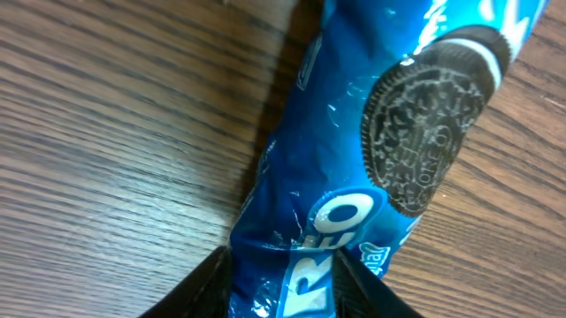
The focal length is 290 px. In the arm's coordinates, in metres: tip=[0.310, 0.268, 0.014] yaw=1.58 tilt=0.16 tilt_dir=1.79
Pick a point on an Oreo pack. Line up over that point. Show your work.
Oreo pack: at (408, 60)
Spot straight below the gripper: (279, 262)
Offset right in the image ≈ 0.028 m
Offset up in the image ≈ 0.064 m
Image right, in the arm's axes = (cos(yaw), sin(yaw)) = (cos(1.58), sin(1.58)) = (-0.009, 1.000)
Image up, in the arm's axes = (-sin(yaw), cos(yaw)) = (-1.000, -0.009)
Move = offset right · image right + offset up · image up = 0.028 · (-0.009, 1.000) + 0.064 · (-1.000, -0.009) = (-0.064, 0.027) m
Goal = tip + move = (0.310, 0.268) + (-0.064, 0.027) = (0.246, 0.295) m
Length of the move = √((-0.064)² + 0.027²) = 0.069 m
Lined up to begin with (within 0.02 m)? 0.069 ≥ 0.02, so no
